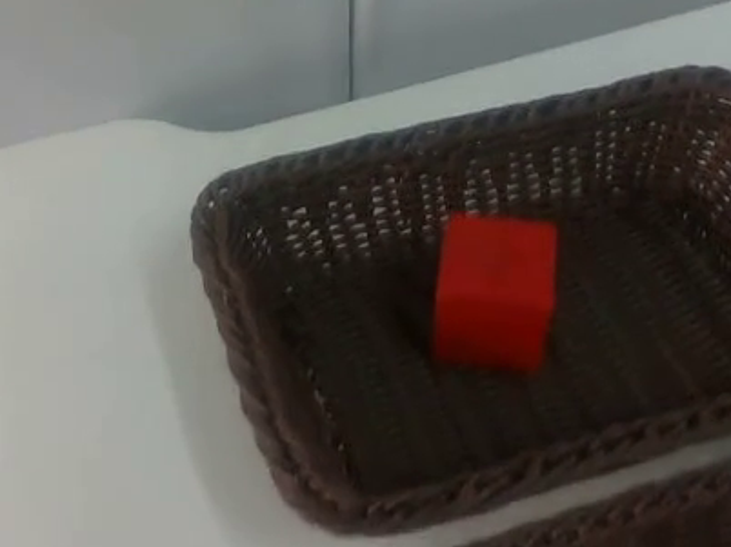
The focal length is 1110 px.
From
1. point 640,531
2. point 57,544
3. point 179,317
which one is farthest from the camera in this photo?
point 179,317

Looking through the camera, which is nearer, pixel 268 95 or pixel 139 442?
pixel 139 442

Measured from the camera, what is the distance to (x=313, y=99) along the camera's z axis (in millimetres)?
674

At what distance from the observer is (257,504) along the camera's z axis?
0.485 m

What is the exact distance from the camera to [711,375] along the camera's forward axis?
20.22 inches

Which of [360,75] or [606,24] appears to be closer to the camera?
[360,75]

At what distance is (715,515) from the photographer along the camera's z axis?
43.0 centimetres

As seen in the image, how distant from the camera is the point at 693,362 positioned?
51.7 cm

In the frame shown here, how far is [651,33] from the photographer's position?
690mm

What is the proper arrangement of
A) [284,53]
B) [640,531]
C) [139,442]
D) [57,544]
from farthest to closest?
[284,53]
[139,442]
[57,544]
[640,531]

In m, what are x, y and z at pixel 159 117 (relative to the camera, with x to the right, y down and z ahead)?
(-0.115, -0.087, 0.638)

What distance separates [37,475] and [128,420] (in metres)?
0.045

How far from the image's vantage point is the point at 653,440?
428mm

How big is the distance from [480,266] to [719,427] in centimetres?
12.0

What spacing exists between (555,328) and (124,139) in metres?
0.260

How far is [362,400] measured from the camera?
49.9cm

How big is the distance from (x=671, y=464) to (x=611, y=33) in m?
0.347

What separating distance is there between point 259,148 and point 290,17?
73 millimetres

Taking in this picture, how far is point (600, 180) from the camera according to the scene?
1.870 ft

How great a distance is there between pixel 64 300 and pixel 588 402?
0.844 ft

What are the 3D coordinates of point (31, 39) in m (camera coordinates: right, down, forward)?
(-0.164, -0.115, 0.570)

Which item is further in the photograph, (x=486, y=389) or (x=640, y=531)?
(x=486, y=389)

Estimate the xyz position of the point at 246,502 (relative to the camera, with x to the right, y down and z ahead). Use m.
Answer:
(-0.052, 0.101, 0.486)
